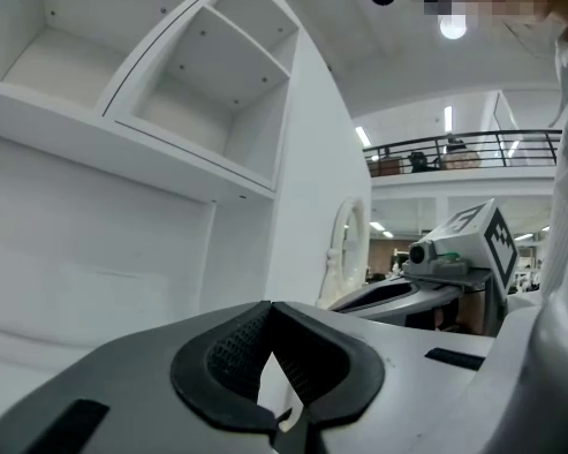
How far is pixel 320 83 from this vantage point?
95.7 centimetres

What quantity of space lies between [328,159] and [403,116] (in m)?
4.513

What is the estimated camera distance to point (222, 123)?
462 millimetres

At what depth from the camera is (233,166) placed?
0.246 m

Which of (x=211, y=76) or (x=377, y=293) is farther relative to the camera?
(x=211, y=76)

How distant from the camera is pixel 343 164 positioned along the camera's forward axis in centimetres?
120.4

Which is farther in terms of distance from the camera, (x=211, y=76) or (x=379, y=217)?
(x=379, y=217)

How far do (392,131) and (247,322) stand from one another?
5.837 m

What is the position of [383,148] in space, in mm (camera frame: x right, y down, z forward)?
(2322, -1784, 3566)

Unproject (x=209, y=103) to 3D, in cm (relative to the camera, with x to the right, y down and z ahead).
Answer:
(-21.7, -37.1, 41.8)

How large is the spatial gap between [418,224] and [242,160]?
6.320 metres

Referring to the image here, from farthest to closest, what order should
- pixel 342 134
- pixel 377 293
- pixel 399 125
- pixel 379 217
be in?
pixel 379 217 → pixel 399 125 → pixel 342 134 → pixel 377 293

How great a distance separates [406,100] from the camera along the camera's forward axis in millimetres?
3106

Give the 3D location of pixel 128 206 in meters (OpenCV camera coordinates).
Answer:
(-0.353, -0.042, 0.307)

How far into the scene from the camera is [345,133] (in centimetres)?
125.3

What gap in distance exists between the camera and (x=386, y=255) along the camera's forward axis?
6.532 metres

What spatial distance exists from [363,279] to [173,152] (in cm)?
168.3

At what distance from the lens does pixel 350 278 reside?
4.030 ft

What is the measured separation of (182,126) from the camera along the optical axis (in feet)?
1.228

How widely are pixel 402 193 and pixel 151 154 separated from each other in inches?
148.41

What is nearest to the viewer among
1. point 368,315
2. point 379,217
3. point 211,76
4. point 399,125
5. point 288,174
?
point 368,315

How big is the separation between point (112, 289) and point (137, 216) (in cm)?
18.6

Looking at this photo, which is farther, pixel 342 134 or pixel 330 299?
pixel 342 134
